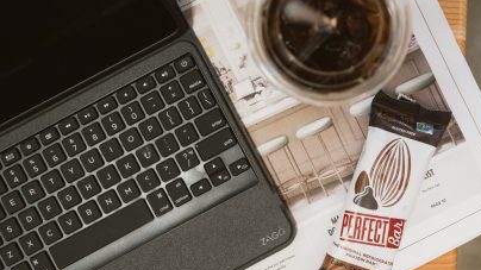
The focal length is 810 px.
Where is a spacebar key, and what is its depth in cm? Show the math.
Location: (101, 233)
Edges: (54, 259), (148, 208)
Span in pixels = sqrt((148 - 54)**2 + (259 - 208)**2) = 107 px
Real span ~ 8.0 cm
Distance from the camera = focal length * real span / span in pixels = 810 * 8.0 / 107 = 60.6 cm
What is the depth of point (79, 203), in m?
0.602
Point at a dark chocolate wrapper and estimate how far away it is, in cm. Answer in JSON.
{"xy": [381, 201], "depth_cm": 61.6}
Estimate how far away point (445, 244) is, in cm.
63.0
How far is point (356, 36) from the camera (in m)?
0.566
